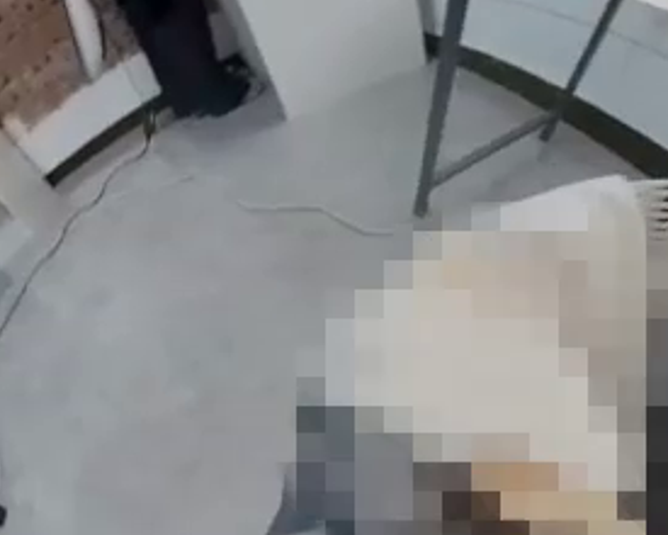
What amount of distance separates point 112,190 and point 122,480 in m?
1.303

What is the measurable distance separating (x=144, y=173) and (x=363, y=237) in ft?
3.813

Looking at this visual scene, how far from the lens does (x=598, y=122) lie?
80.8cm

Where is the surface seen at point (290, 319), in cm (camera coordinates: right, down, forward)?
(-9.4, 10.8, 78.0)

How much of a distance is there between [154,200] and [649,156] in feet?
5.025

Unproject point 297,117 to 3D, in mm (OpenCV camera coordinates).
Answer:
(-139, -548, 1369)

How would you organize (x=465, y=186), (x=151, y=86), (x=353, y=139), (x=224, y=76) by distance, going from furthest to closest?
(x=151, y=86), (x=224, y=76), (x=353, y=139), (x=465, y=186)

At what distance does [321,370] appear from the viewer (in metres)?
0.680

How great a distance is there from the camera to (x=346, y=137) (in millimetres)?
1174

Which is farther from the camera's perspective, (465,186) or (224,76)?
(224,76)

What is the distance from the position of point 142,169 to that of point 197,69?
0.477 m

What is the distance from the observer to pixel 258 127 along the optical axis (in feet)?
4.677

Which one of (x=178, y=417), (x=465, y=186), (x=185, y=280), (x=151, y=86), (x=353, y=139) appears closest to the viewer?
(x=178, y=417)

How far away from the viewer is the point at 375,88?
1350 mm

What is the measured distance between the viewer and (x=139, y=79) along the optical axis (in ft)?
6.239

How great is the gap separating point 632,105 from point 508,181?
356 mm

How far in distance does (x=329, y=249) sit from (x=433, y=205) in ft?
0.866

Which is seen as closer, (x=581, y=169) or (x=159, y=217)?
(x=581, y=169)

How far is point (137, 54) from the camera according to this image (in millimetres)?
1820

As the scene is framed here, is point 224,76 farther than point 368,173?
Yes

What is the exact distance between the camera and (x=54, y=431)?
0.832 meters

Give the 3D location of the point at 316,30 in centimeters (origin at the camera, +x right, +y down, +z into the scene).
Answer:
(-7.5, -79.6, 119.4)

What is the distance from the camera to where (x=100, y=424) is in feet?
2.585
